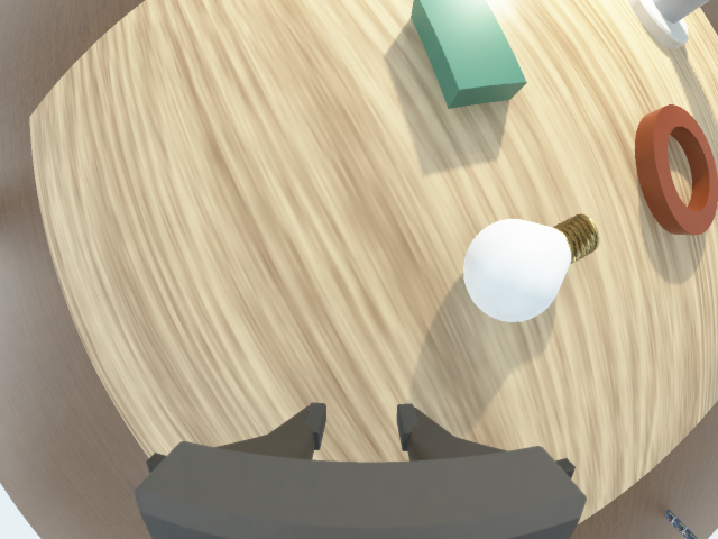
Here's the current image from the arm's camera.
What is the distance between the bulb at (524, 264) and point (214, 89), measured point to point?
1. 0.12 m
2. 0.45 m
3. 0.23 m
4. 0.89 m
3
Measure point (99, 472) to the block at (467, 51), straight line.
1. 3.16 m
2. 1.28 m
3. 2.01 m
3
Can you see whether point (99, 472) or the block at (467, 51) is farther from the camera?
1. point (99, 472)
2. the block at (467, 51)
1
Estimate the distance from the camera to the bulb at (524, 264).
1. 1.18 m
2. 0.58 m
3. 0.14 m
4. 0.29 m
3
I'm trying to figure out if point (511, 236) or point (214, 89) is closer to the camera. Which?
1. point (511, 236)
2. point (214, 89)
1
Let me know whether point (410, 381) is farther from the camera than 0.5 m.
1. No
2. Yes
1
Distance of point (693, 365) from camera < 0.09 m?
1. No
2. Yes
1
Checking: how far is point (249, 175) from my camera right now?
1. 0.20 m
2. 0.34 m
1
